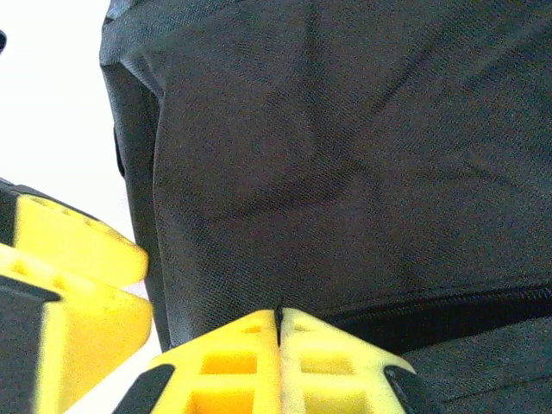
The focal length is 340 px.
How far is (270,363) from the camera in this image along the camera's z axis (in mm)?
64

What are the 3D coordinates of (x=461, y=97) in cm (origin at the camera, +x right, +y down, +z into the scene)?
(7.3, -4.3, 13.2)

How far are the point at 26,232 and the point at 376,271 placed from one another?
152mm

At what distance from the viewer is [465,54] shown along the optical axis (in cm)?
13.0

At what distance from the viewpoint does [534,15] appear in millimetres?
123

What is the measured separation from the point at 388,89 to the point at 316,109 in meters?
0.030

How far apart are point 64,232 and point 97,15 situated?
0.741 feet

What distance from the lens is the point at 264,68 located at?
150 mm

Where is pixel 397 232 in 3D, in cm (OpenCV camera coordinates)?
(4.9, 1.0, 13.4)

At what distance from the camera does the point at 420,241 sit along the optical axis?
131 millimetres

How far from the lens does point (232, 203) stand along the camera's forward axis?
0.149 metres

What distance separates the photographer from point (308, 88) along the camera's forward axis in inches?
5.69

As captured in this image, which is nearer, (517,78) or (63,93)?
(517,78)

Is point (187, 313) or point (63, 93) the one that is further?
point (63, 93)

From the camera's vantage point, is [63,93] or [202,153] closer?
[202,153]

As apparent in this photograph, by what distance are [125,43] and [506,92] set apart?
18.4cm

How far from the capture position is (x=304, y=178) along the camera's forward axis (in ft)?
0.473

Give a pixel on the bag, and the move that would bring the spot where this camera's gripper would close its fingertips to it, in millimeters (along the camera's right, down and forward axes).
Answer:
(345, 155), offset (28, -55, 48)
